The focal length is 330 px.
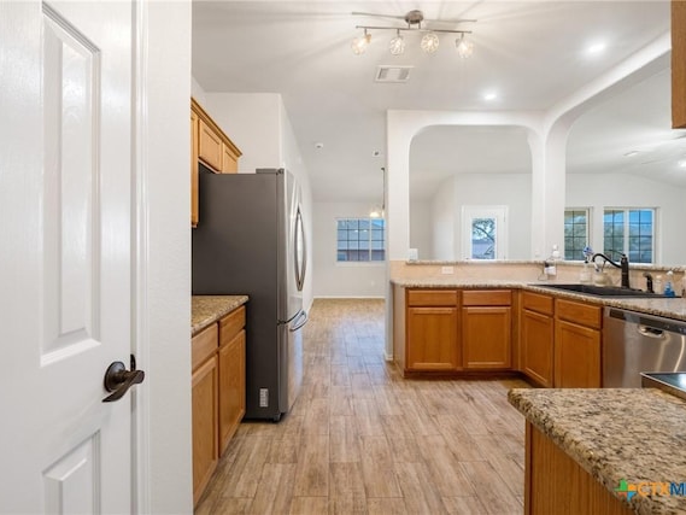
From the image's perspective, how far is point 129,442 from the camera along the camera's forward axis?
78cm

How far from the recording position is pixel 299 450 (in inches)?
76.6

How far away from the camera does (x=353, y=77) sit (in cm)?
294

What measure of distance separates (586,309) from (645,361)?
0.47 metres

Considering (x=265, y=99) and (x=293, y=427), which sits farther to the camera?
(x=265, y=99)

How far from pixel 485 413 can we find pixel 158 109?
8.80ft

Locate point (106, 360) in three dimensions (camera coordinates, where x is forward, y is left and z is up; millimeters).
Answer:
(706, 519, -224)

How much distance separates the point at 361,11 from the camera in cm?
215

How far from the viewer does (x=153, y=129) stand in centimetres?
90

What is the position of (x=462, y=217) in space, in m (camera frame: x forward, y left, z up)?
(6.85, -2.43, 0.82)

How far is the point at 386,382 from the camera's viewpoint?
9.88 feet

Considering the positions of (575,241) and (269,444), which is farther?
(575,241)

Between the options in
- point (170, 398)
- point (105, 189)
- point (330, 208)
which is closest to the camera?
point (105, 189)

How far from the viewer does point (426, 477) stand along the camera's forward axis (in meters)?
1.74

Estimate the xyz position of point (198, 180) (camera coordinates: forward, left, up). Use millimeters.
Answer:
(2159, 964, 513)

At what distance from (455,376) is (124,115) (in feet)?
10.4

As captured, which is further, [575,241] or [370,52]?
[575,241]

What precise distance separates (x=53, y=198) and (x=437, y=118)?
3.73 m

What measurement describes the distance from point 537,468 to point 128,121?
120 cm

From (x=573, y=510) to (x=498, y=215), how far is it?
6.96 m

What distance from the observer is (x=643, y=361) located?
190 cm

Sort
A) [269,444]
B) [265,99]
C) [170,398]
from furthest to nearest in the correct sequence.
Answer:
1. [265,99]
2. [269,444]
3. [170,398]

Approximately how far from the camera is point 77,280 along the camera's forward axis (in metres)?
0.63
